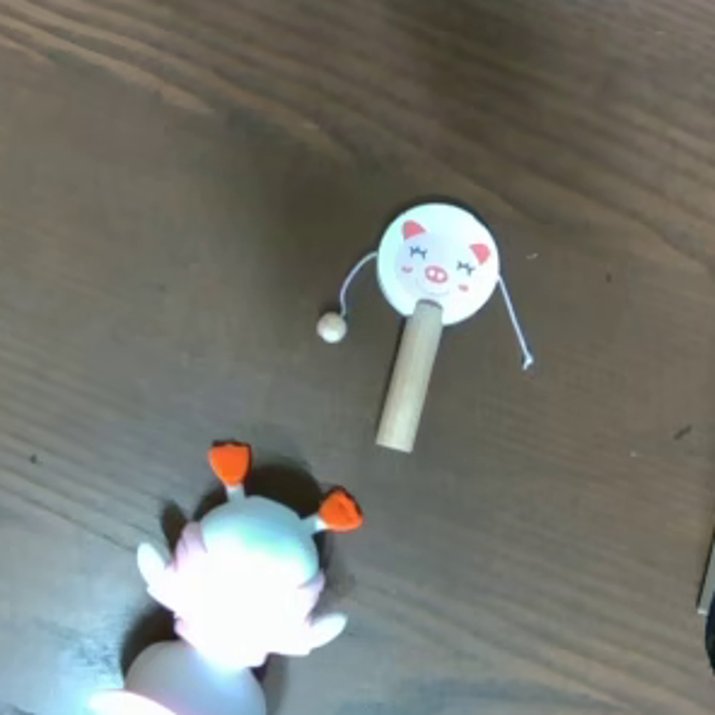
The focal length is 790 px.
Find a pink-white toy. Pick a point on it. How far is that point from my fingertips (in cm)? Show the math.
Where the fingertips would meet: pixel (317, 590), depth ≈ 9.5 cm
Pink-white toy: pixel (240, 578), depth ≈ 26.8 cm
Ahead = object depth − fingertip depth = 26.8 − 9.5 = 17.3 cm
Right of the fingertips ≈ -2.8 cm
Down from the fingertips ≈ 5.7 cm
Straight-line distance = √(ahead² + right² + down²) = √(17.3² + (-2.8)² + 5.7²) = 18.4 cm
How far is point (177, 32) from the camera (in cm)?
33.9
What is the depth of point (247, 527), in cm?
27.5
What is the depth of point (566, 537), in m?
0.321
